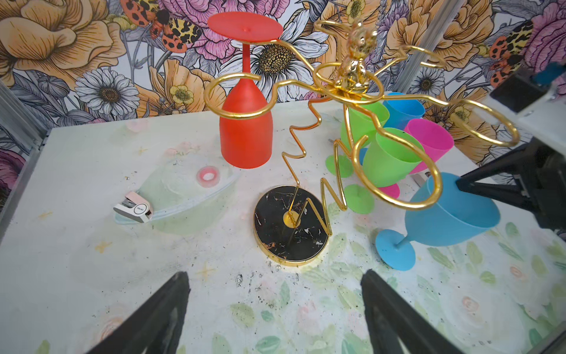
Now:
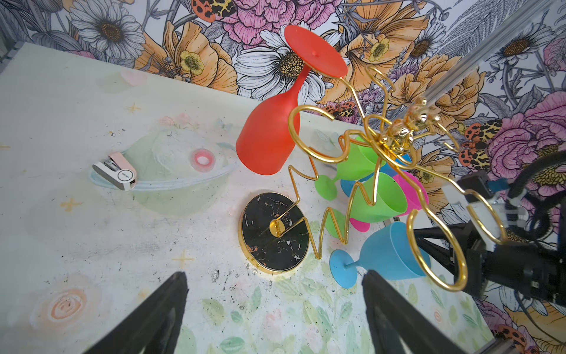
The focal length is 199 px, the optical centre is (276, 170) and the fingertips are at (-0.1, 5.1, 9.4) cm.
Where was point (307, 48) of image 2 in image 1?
[238, 27]
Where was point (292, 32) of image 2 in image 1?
[219, 18]
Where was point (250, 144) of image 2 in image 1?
[230, 142]
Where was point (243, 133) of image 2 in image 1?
[221, 135]
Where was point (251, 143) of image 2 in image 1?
[230, 141]
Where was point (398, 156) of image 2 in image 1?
[362, 94]
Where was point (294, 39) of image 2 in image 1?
[222, 24]
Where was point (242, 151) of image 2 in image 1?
[225, 151]
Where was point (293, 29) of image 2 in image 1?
[220, 15]
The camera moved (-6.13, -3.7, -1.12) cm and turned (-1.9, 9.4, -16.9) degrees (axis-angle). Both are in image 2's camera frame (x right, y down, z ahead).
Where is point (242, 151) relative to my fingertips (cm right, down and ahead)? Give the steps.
In image 1: (225, 151)
Lens distortion: small
Corrected for the turn = (225, 151) rotated by (1.9, -9.4, 16.9) degrees = (198, 123)
Parallax in x = 198 - 242 = -44 px
Pixels from centre = 198 - 276 = -78 px
Depth = (focal length · move right - pixels from centre · move ahead) / parallax = (199 · (-6.13) - (-78) · (-1.12)) / (-44) = (-1219.87 - 87.36) / (-44) = -1307.23 / (-44) = 29.7 cm
Right of the camera ≈ -5.0 cm
Down from the camera ≈ -2.7 cm
Offset = (right, down, depth) - fingertips = (-5.0, -2.7, 29.7) - (-0.1, 5.1, 9.4) = (-4.9, -7.8, 20.3) cm
Between the fingers? no
